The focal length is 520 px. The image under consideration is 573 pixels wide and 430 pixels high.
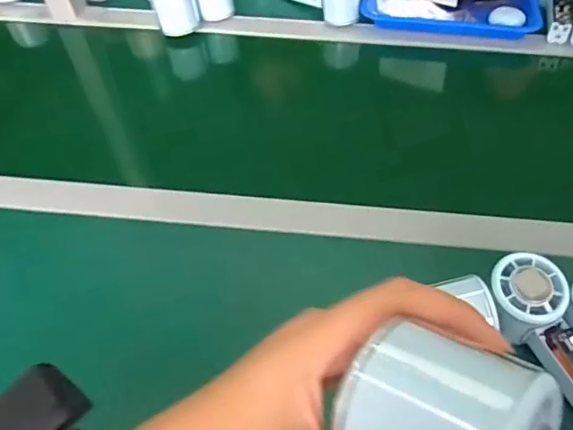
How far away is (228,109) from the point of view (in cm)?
111.3

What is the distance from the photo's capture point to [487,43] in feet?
2.292

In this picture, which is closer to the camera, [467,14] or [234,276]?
[234,276]

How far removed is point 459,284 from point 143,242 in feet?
1.067

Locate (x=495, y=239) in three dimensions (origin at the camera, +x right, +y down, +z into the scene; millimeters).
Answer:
(209, 23, 500)

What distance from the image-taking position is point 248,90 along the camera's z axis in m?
1.105

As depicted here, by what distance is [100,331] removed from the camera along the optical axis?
1.799 ft

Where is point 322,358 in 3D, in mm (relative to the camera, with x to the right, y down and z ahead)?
(15, 55, 207)

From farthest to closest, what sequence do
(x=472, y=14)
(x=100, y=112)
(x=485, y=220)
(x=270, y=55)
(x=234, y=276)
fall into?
(x=270, y=55)
(x=100, y=112)
(x=472, y=14)
(x=234, y=276)
(x=485, y=220)

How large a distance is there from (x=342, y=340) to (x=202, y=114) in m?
0.956

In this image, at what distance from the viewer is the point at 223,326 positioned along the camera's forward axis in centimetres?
54.9

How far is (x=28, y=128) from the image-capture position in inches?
38.72

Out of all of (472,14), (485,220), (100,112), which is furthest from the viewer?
(100,112)

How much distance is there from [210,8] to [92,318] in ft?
1.464

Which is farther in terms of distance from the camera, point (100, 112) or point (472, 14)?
point (100, 112)

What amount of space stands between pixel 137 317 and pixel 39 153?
0.569m

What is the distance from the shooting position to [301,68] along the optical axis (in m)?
1.070

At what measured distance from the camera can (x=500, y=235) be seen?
49.8 cm

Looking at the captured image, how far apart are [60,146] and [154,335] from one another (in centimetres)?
59.1

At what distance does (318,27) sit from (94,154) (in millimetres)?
514

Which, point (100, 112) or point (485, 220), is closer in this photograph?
point (485, 220)

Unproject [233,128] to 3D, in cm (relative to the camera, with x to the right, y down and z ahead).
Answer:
(-10.5, -19.0, 112.7)

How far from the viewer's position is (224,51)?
2.599 feet
